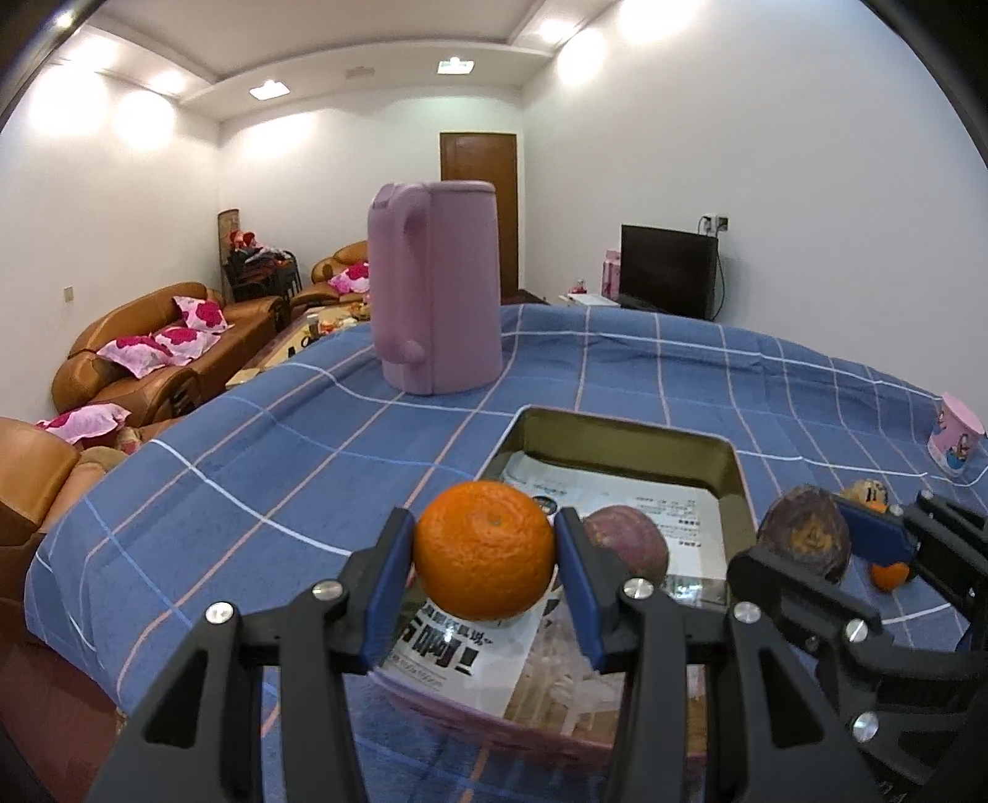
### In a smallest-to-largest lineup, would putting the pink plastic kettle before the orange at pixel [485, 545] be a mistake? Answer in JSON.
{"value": "yes"}

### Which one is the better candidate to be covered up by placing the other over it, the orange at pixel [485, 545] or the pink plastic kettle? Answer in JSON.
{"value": "the orange"}

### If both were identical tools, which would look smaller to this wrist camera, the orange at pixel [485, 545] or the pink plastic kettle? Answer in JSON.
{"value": "the pink plastic kettle"}

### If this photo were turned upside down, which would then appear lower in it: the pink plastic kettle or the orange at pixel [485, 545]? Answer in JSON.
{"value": "the pink plastic kettle"}

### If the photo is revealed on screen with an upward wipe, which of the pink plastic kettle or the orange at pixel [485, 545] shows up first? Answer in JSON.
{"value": "the orange"}

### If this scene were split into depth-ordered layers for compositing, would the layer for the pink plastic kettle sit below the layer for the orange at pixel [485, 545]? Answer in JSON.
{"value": "yes"}

